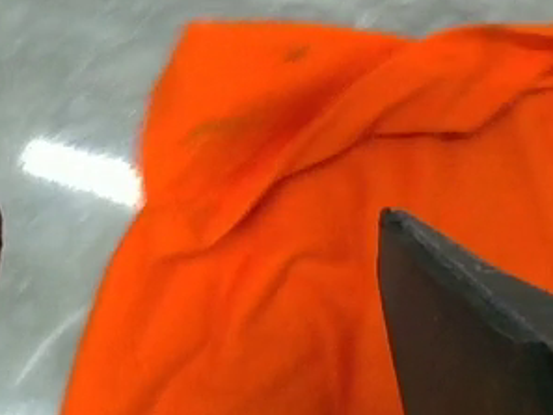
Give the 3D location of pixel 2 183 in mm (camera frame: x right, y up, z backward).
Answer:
(-131, 11, -339)

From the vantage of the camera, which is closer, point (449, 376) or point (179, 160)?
point (449, 376)

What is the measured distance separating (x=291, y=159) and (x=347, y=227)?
43 mm

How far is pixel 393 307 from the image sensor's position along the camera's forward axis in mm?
141

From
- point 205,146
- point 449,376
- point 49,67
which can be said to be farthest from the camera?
point 49,67

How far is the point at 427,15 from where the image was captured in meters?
0.36

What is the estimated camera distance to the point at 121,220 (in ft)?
1.12

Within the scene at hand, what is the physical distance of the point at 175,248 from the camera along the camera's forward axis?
1.078 feet

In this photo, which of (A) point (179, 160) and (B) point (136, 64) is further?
(B) point (136, 64)

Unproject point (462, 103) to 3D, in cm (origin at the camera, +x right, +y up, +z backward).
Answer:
(8.4, 4.8, -33.6)

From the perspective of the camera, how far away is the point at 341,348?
33.9 cm

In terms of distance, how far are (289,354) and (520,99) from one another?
0.532ft

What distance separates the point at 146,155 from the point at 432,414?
23.8cm

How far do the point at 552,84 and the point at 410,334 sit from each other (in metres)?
0.26

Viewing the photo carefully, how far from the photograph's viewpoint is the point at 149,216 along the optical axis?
0.33 m

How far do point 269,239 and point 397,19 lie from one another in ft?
0.41

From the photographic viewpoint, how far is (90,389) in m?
0.32

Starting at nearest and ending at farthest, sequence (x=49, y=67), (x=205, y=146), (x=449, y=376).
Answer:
1. (x=449, y=376)
2. (x=205, y=146)
3. (x=49, y=67)

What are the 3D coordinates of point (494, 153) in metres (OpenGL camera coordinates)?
(0.102, 0.026, -0.352)

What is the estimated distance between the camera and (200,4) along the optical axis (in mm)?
350

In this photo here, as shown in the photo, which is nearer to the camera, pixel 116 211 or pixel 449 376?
pixel 449 376

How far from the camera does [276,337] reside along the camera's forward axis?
338mm
